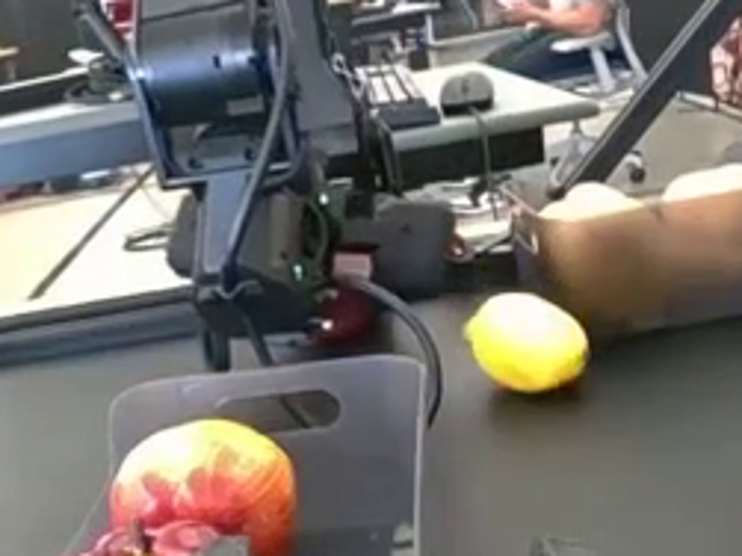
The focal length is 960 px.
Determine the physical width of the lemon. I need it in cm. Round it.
7 cm
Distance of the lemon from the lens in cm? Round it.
54 cm
